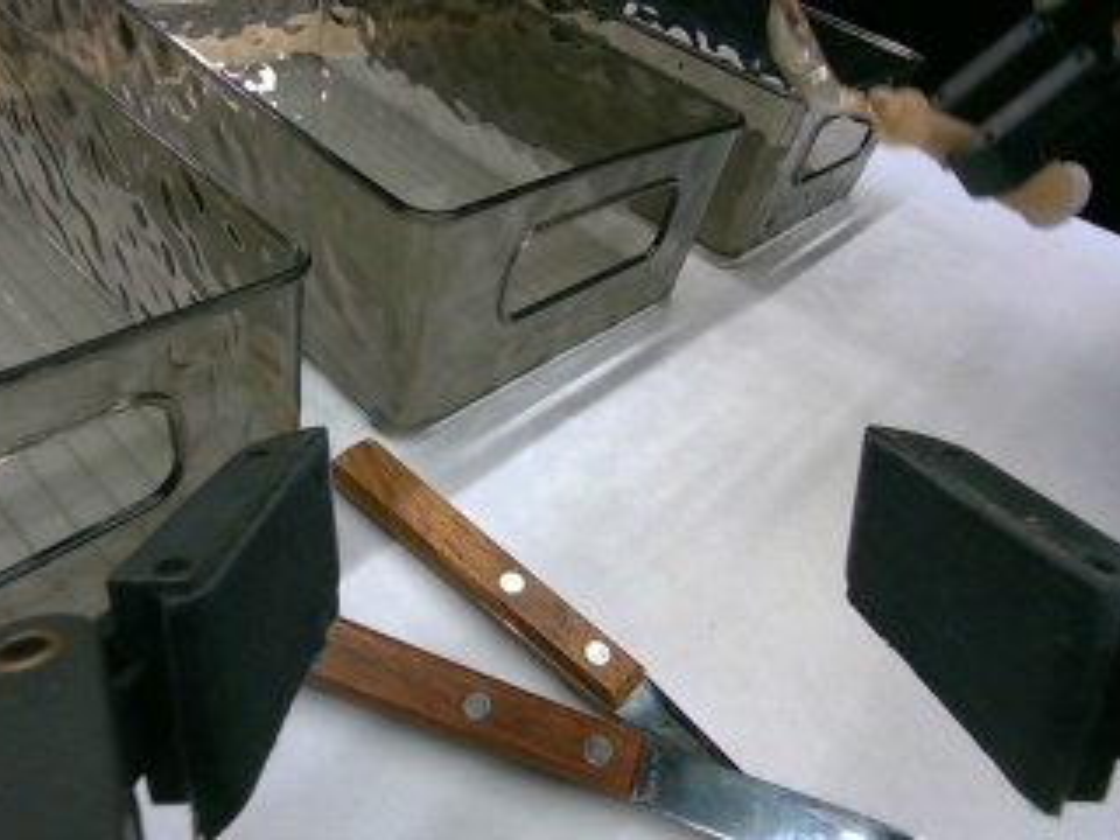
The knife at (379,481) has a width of 1.3 centimeters.
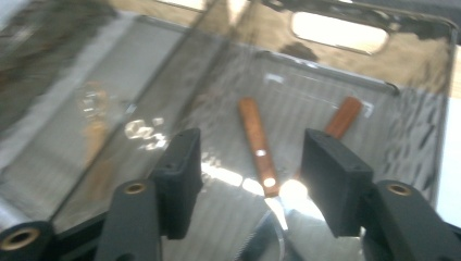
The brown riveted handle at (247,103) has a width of 1.6 centimeters.
